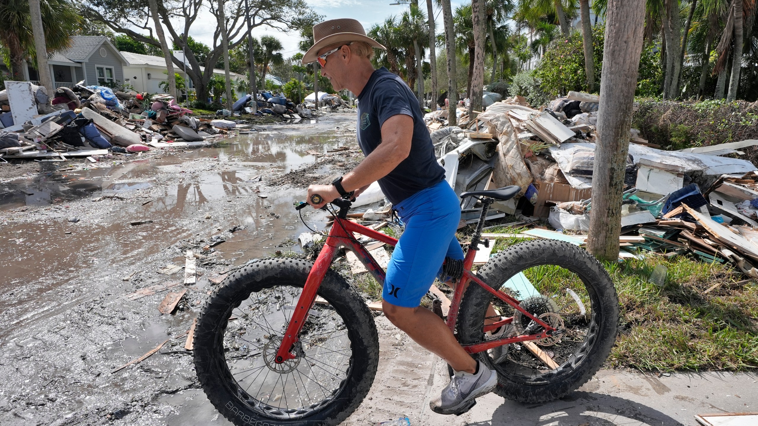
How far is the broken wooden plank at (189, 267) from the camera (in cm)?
519.1
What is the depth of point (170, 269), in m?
5.22
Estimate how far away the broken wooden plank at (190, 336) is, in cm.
362.9
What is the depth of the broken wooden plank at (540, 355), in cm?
314.5
